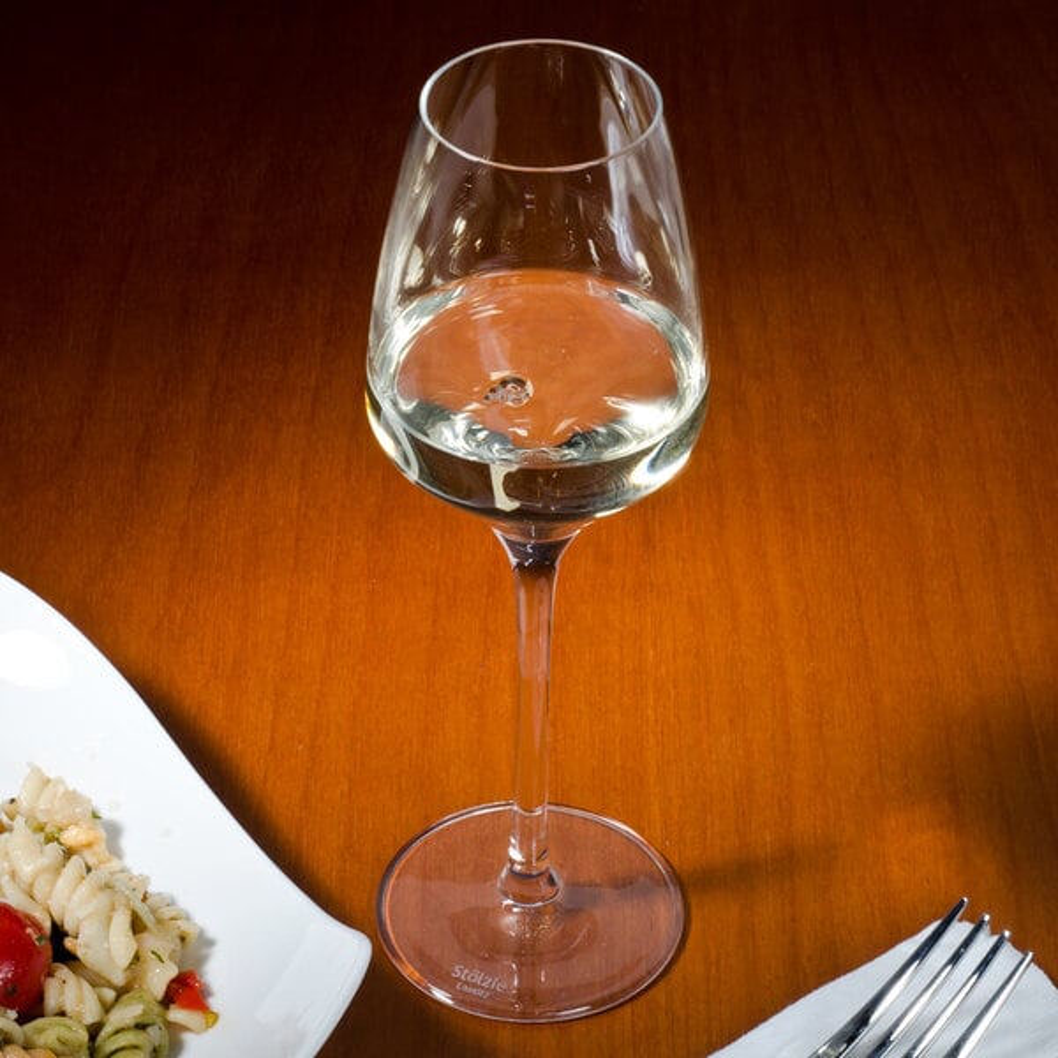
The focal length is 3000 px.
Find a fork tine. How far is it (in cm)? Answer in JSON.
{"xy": [928, 991], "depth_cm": 68.2}
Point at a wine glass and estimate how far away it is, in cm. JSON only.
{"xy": [536, 450], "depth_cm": 64.5}
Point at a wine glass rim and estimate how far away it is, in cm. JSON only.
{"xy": [554, 44], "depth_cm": 66.1}
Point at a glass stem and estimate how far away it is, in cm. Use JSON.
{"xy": [531, 720], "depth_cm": 71.9}
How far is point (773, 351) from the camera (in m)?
0.91
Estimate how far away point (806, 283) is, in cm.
94.3
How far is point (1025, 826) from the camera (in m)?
0.76
